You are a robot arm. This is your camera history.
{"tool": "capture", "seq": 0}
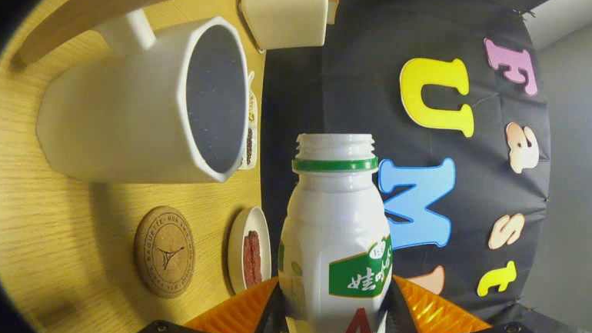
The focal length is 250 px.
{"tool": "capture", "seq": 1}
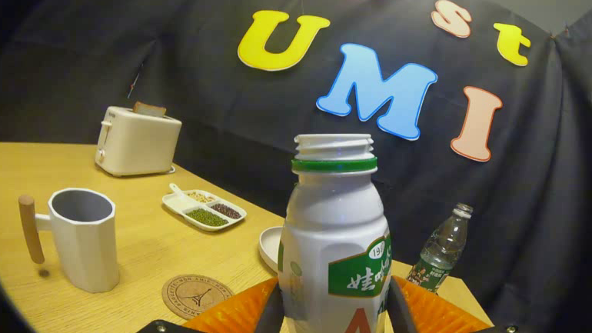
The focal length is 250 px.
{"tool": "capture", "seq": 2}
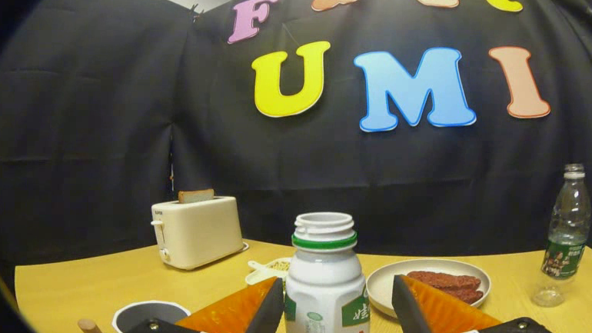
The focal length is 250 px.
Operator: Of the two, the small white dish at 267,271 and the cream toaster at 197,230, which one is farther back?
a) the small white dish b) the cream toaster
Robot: b
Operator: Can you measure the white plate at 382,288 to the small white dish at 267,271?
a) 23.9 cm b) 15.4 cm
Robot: a
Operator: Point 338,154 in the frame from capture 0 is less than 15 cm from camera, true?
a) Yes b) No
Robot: a
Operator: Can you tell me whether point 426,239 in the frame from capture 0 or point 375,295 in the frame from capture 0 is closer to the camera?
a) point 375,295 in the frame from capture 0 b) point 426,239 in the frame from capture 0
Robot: a
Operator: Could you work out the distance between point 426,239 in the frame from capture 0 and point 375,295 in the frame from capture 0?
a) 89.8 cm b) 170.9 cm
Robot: a
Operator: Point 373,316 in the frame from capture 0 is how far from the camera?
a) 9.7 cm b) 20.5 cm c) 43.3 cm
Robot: a
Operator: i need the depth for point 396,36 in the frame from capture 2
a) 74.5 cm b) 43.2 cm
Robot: a
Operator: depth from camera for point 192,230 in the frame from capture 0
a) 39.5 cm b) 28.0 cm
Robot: b
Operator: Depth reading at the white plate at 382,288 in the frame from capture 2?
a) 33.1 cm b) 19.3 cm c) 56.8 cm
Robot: a
